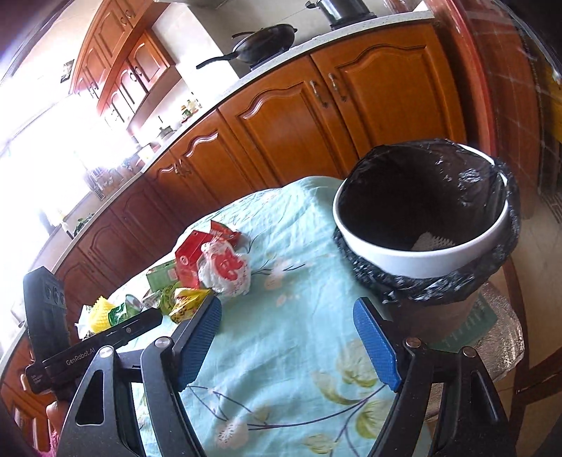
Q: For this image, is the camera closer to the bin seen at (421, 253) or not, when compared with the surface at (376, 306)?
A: Yes.
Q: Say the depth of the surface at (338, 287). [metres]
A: About 0.184 metres.
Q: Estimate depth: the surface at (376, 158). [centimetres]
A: About 25.5 centimetres.
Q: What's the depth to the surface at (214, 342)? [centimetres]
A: About 20.6 centimetres.
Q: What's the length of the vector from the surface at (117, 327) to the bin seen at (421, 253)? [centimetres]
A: About 25.3 centimetres.
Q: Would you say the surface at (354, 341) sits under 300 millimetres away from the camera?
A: Yes.
